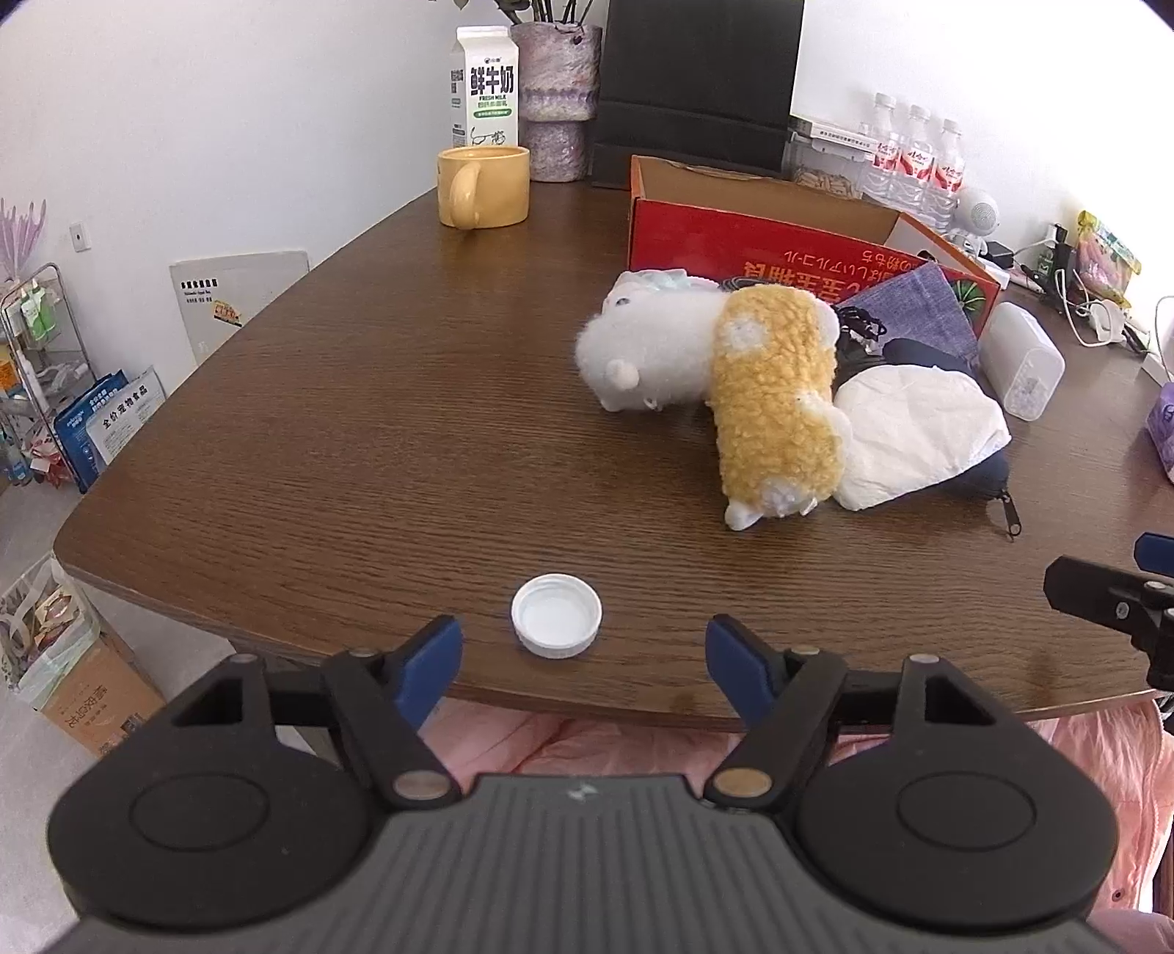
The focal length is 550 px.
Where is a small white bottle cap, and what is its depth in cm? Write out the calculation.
Location: (555, 615)
Opposite edges: (511, 616), (602, 616)
Span in the image = 602 - 511 = 91 px
True span ≈ 3.0 cm
Distance from the camera = focal length · true span / span in the image = 550 · 3.0 / 91 = 18.1 cm
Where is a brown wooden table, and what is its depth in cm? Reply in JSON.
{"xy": [352, 412], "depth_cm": 27.0}
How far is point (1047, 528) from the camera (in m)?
0.237
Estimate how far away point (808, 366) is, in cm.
20.8
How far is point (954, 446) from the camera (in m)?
0.223
